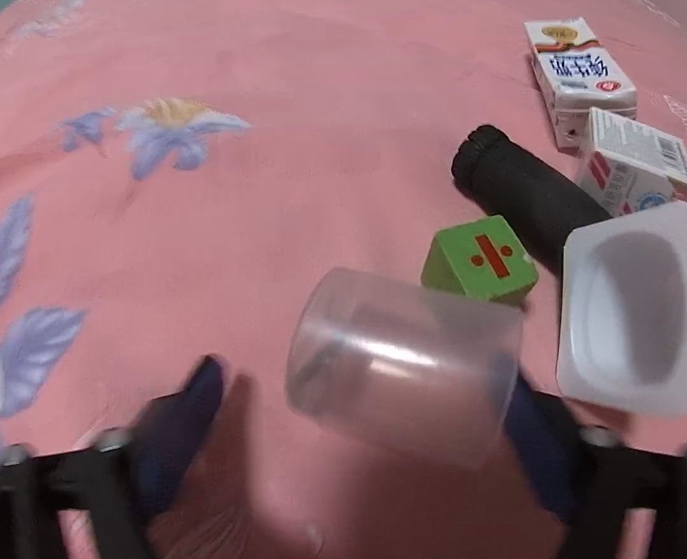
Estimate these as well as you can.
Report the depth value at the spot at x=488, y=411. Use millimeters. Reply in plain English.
90 millimeters, roughly.
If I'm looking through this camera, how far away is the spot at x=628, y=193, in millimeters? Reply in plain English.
It's 131 millimeters away.
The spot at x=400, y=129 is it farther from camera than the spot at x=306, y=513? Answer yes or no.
Yes
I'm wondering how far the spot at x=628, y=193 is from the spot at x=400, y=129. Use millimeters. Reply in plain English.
Somewhere around 117 millimeters.
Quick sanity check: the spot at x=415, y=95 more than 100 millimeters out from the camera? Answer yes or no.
Yes
